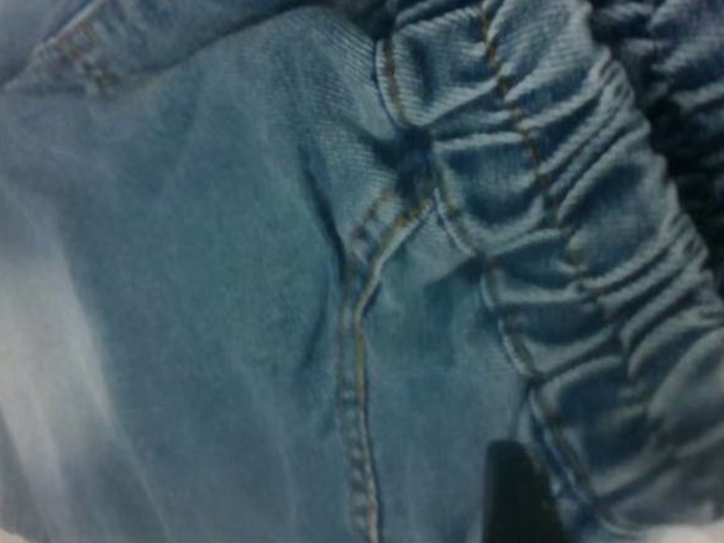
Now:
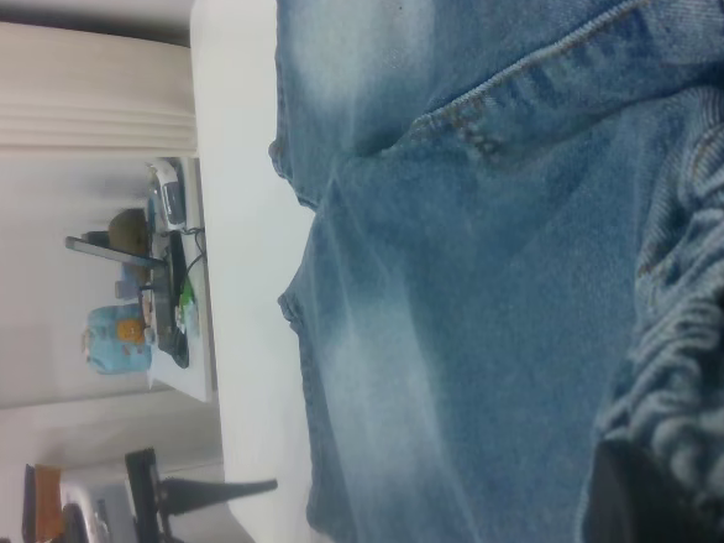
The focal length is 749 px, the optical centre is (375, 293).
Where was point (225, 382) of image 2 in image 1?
out of view
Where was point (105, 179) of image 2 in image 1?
out of view
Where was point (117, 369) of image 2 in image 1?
out of view
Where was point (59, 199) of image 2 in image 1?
out of view
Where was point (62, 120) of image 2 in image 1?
out of view
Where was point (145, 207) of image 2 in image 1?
out of view
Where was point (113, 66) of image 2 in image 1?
out of view
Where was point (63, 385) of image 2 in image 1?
out of view
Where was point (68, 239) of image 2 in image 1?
out of view
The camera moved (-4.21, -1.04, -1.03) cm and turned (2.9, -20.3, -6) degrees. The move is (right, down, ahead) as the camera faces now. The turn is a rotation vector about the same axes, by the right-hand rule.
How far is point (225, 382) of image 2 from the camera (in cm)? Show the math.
In image 1: out of view, so can't triangulate
Estimated depth: about 90.5 cm
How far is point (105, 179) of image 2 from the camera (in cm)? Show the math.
In image 1: out of view, so can't triangulate
Estimated depth: about 227.8 cm
